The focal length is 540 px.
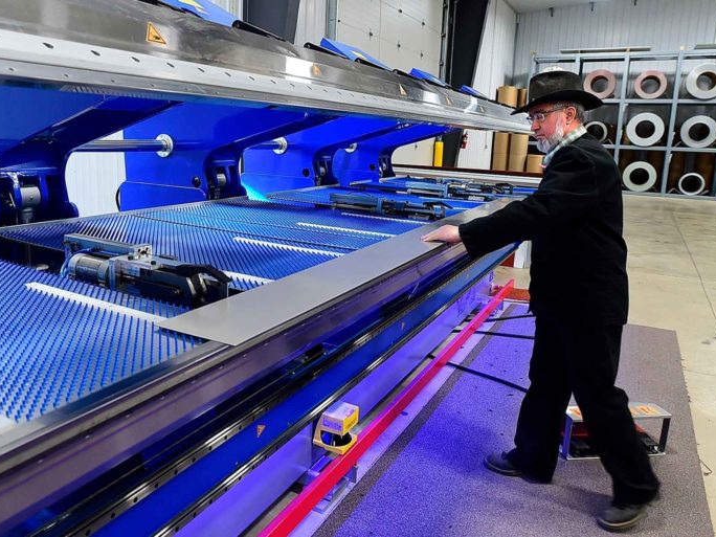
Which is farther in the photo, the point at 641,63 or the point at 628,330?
the point at 641,63

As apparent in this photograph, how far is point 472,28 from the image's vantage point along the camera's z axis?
816 cm

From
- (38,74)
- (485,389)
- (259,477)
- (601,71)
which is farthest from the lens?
(601,71)

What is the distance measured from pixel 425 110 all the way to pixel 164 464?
1713 mm

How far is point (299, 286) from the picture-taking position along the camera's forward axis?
133 cm

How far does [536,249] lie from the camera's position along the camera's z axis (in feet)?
6.25

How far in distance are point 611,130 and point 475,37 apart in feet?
16.9

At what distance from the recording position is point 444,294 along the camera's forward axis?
2.63 metres

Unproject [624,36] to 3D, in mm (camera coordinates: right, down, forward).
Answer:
(5944, -5184, 11933)

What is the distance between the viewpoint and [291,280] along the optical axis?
1370mm

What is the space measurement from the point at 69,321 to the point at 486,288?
311 cm

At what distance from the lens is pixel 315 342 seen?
1.25 metres

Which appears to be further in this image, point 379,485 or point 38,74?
point 379,485

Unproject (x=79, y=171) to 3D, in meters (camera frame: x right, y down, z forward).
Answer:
(-1.82, -0.63, 3.52)

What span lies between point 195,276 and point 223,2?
323cm

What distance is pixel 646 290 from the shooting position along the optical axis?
4.92 metres

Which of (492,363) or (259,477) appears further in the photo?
(492,363)

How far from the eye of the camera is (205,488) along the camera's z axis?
3.86ft

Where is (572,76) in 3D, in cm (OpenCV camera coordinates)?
(71, -63, 177)

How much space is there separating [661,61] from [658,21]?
3.06 feet

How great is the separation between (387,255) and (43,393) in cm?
110

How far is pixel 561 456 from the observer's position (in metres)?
2.35

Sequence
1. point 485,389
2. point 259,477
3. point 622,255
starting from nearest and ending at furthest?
point 259,477 < point 622,255 < point 485,389
